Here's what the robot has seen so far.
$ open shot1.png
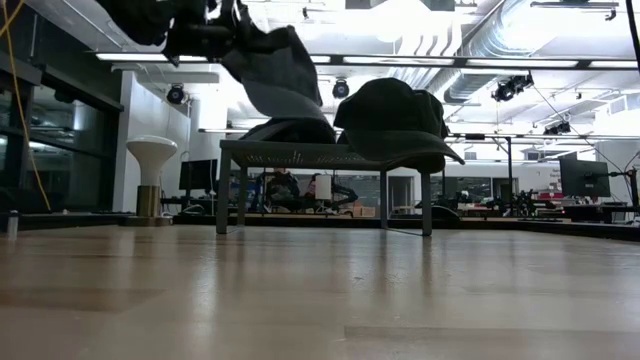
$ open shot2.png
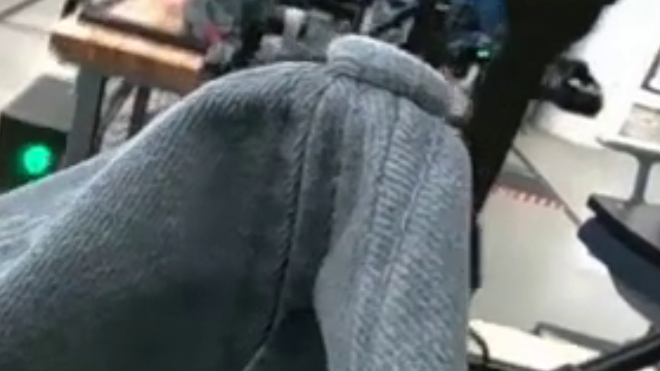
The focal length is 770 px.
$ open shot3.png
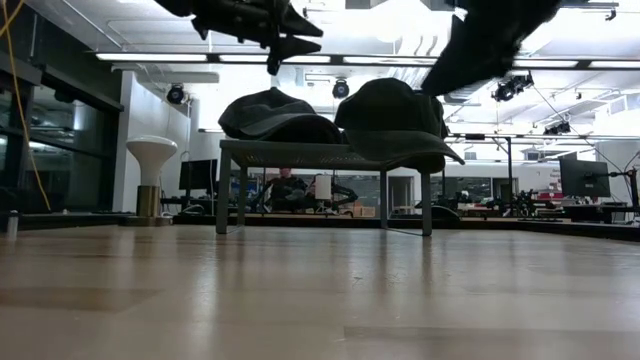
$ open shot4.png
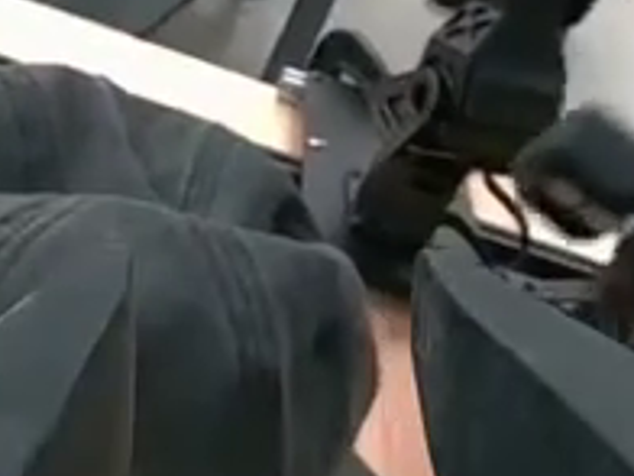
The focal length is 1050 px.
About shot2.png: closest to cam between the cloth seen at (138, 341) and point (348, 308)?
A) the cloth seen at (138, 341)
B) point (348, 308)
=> B
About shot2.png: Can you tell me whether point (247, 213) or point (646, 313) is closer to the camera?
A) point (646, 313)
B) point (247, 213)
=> B
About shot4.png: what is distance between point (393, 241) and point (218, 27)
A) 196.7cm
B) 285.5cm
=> A
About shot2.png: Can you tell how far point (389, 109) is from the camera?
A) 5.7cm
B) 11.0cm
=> B
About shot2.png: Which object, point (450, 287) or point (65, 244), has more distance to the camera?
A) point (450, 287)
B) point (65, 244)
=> B
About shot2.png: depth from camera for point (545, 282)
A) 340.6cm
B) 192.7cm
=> A
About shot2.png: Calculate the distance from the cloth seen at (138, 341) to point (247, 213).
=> 2.6cm
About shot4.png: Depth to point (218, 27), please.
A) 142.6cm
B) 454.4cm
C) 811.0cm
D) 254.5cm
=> D
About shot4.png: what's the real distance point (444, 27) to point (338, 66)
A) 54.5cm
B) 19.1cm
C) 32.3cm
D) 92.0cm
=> B
